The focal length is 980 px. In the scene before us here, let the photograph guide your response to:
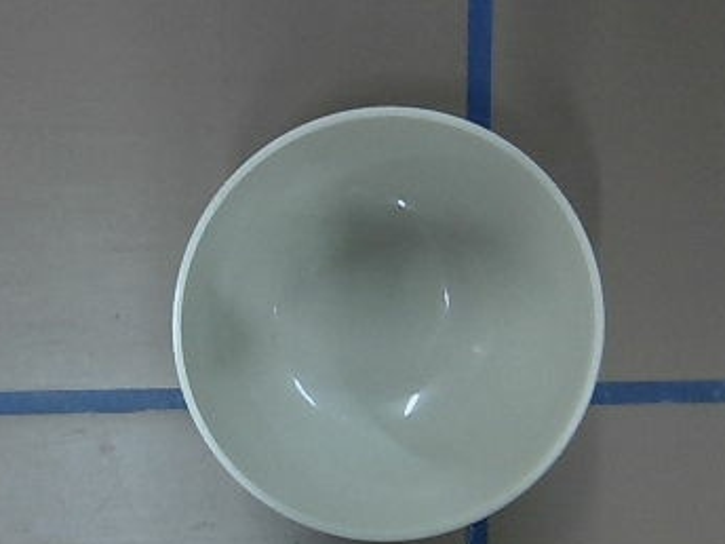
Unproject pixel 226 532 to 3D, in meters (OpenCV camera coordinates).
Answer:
(-0.059, 0.112, 0.413)

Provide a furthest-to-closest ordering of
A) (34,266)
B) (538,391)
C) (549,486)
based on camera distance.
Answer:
(549,486) → (34,266) → (538,391)

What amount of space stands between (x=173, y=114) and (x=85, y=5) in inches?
2.10

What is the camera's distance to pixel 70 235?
0.396 metres

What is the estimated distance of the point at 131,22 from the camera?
15.39 inches

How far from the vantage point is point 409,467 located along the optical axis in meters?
0.393

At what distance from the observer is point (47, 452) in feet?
1.320

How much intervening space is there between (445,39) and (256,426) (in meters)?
0.172

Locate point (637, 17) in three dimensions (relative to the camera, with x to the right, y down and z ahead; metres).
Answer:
(0.110, -0.101, 0.407)

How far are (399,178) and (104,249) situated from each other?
12.3cm

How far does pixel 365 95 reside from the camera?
403mm

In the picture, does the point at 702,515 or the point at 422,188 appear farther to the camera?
the point at 702,515

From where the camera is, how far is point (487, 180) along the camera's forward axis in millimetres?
359

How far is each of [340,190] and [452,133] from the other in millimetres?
75

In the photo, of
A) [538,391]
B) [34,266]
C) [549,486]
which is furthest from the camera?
[549,486]

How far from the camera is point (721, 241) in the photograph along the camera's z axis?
16.48 inches

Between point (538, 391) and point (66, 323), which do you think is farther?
point (66, 323)

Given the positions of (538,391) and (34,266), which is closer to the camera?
(538,391)

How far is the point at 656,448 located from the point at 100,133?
0.269 metres

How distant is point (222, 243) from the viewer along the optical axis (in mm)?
356

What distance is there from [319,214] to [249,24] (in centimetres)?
7.9

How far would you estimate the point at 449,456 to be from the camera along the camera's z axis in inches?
15.14

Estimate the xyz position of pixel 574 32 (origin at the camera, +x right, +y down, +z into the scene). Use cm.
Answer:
(8.5, -9.5, 40.6)
